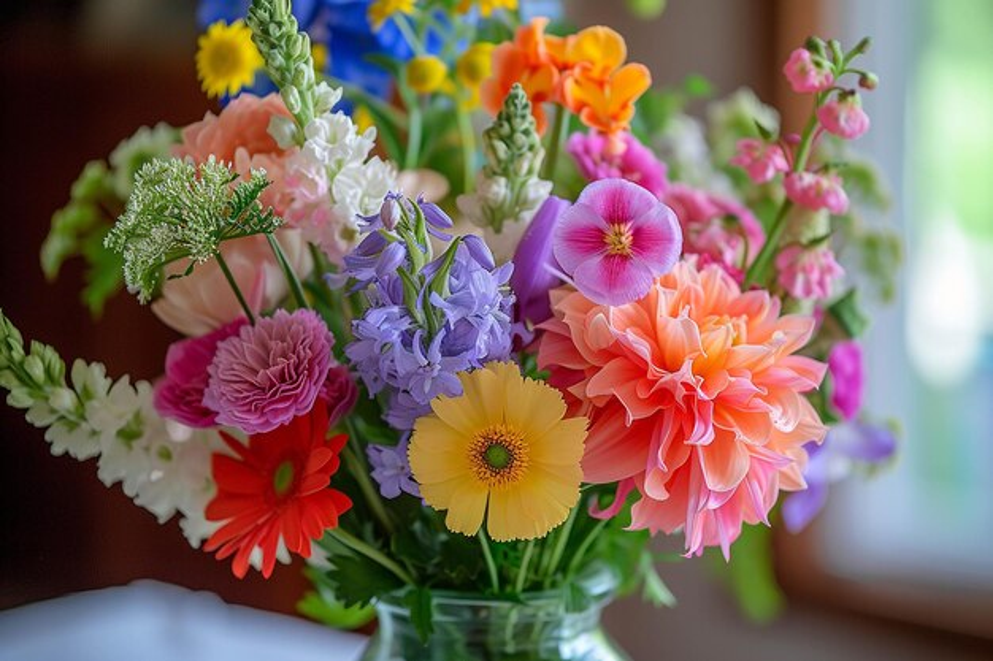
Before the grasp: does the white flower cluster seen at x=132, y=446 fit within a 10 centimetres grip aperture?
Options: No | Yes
Yes
